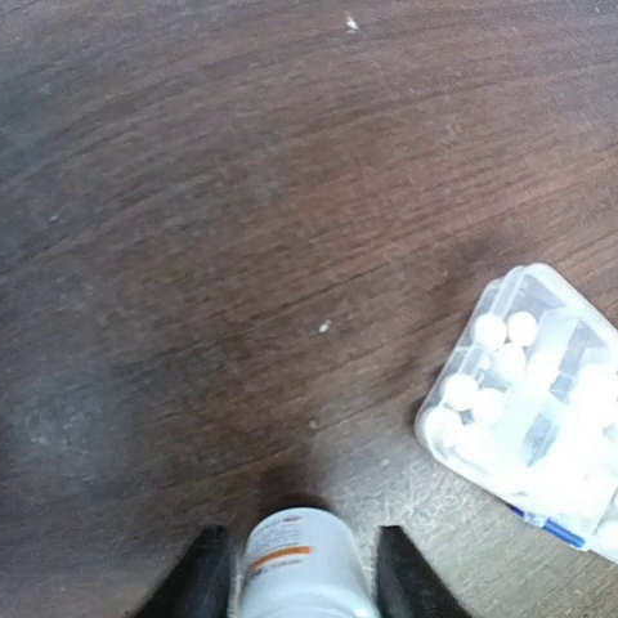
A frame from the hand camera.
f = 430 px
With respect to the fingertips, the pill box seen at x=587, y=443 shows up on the right side of the frame.
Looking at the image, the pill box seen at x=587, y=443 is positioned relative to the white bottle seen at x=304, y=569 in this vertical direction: up.
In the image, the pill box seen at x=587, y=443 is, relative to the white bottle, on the right.
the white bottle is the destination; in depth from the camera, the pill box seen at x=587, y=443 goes closer
